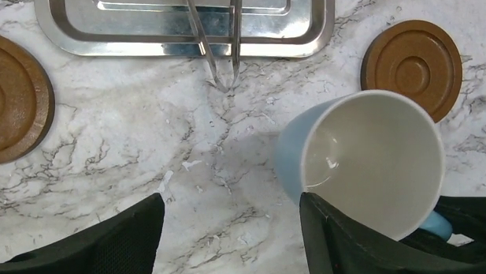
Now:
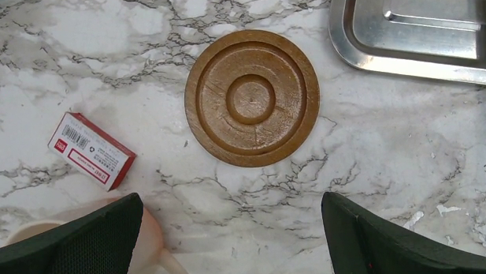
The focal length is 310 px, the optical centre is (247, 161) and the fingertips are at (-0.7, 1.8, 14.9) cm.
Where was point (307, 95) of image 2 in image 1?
[34, 86]
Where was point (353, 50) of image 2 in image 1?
[68, 40]
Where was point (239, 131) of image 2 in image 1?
out of view
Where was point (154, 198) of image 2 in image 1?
out of view
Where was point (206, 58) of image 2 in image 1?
out of view
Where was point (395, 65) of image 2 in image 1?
[114, 48]
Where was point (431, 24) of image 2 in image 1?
[138, 8]
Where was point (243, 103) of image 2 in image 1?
out of view
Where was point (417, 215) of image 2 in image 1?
[168, 174]
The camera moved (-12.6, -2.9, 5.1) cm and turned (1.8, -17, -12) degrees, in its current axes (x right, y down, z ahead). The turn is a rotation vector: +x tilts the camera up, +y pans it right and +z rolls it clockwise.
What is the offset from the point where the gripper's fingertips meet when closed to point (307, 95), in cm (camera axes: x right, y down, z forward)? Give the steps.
Match in image 1: (34, 86)
Lens distortion: small
Without the rotation = (34, 86) rotated by (-1.8, 17, 12) degrees = (165, 77)
Parallax in x = 165 - 307 = -142 px
Pixels from centre = 165 - 247 = -82 px
Depth = (focal length · move right - pixels from centre · move ahead) / parallax = (310 · (-12.6) - (-82) · 5.1) / (-142) = (-3906 - (-418.2)) / (-142) = -3487.8 / (-142) = 24.6 cm
Right of the camera = (x - centre x) · depth / focal length = (307 - 247) · 24.6 / 310 = 4.8 cm
Down from the camera = (y - centre y) · depth / focal length = (95 - 161) · 24.6 / 310 = -5.2 cm
Offset = (right, down, depth) - fingertips = (4.8, -5.2, 24.6) - (-0.7, 1.8, 14.9) = (5.5, -7.0, 9.7) cm
Between the fingers? no
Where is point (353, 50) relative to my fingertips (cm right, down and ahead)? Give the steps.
Match in image 1: (68, 40)
Lens distortion: small
Without the rotation = (68, 40) rotated by (-1.8, 17, 12) degrees = (200, 41)
Parallax in x = 200 - 353 = -153 px
Pixels from centre = 200 - 247 = -47 px
Depth = (focal length · move right - pixels from centre · move ahead) / parallax = (310 · (-12.6) - (-47) · 5.1) / (-153) = (-3906 - (-239.7)) / (-153) = -3666.3 / (-153) = 24.0 cm
Right of the camera = (x - centre x) · depth / focal length = (353 - 247) · 24.0 / 310 = 8.2 cm
Down from the camera = (y - centre y) · depth / focal length = (50 - 161) · 24.0 / 310 = -8.6 cm
Offset = (right, down, depth) - fingertips = (8.2, -8.6, 24.0) - (-0.7, 1.8, 14.9) = (8.9, -10.4, 9.1) cm
Between the fingers? no
